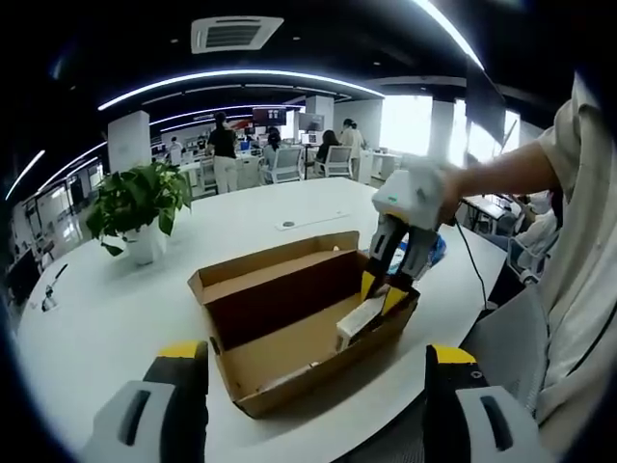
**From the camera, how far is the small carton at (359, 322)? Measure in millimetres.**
244

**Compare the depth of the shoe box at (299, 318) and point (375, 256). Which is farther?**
shoe box at (299, 318)

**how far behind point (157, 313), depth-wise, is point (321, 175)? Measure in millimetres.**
2818

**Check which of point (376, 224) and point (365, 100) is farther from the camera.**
point (365, 100)

